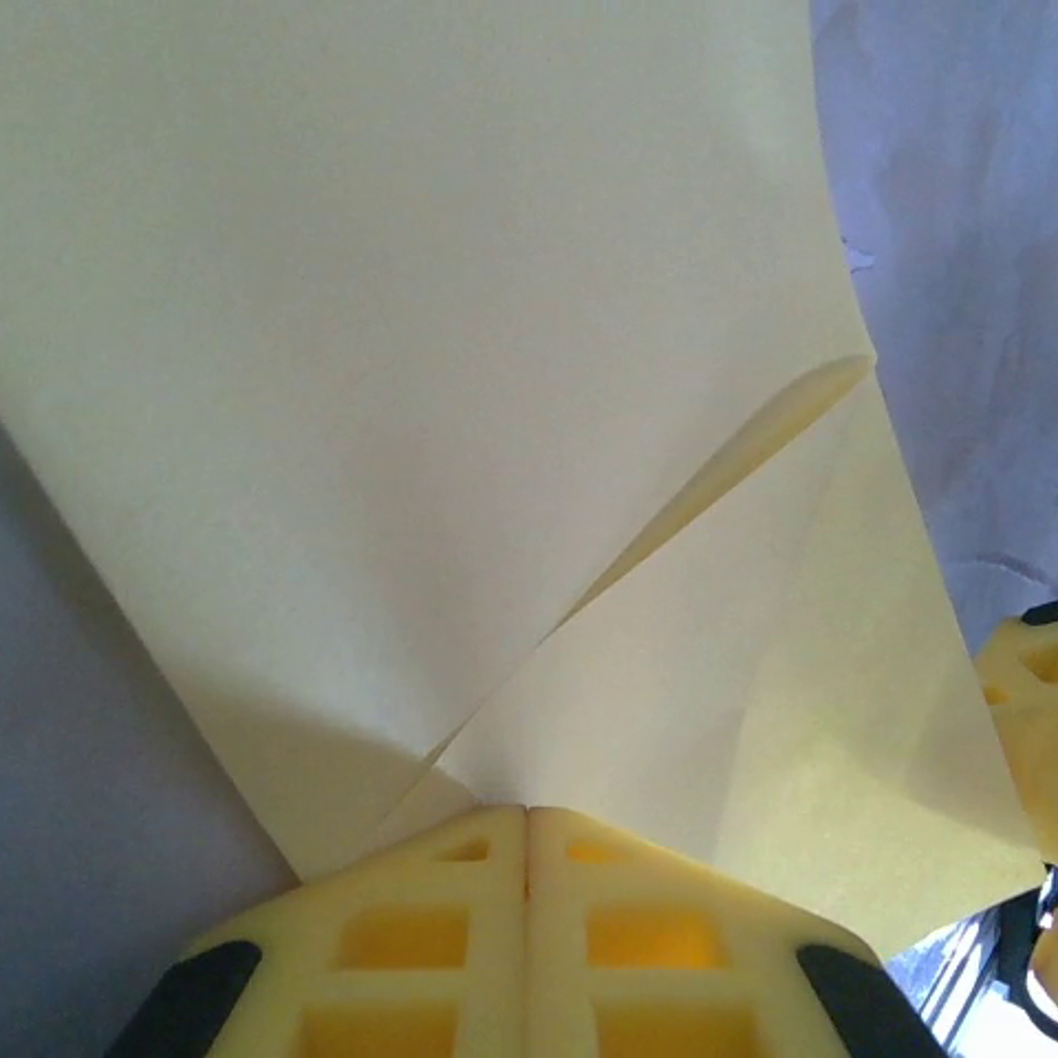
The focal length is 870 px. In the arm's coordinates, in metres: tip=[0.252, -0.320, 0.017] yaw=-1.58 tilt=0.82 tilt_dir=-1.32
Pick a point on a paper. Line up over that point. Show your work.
Paper: pixel (360, 314)
Where the gripper would land: (508, 842)
Offset right in the image ≈ -0.018 m
Offset up in the image ≈ 0.056 m
Image right, in the arm's axes = (cos(yaw), sin(yaw)) = (cos(-1.58), sin(-1.58)) = (-0.009, -1.000)
Image up, in the arm's axes = (-sin(yaw), cos(yaw)) = (1.000, -0.009)
Move = offset right × image right + offset up × image up = -0.018 × (-0.009, -1.000) + 0.056 × (1.000, -0.009) = (0.056, 0.017) m
Target = tip + move = (0.252, -0.320) + (0.056, 0.017) = (0.308, -0.303) m
Distance to move = √(0.056² + 0.017²) = 0.059 m
Already lined up (within 0.02 m)? 0.059 ≥ 0.02, so no
